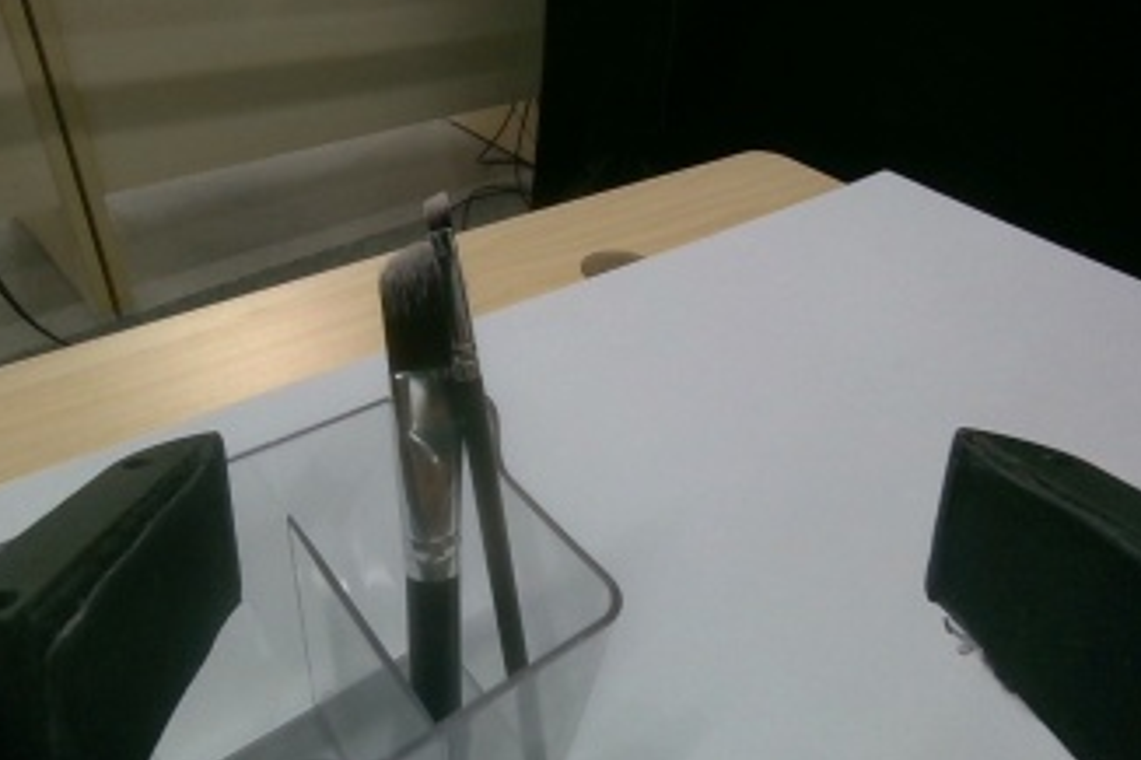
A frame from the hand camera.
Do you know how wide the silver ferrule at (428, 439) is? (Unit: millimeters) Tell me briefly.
My estimate is 12 millimeters.
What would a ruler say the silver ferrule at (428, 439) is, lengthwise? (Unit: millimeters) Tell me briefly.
It's about 43 millimeters long.
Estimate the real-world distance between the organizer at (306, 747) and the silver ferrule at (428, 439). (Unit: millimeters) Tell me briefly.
I get 100 millimeters.
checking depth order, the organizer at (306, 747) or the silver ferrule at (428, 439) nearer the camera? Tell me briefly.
The silver ferrule sits closer.
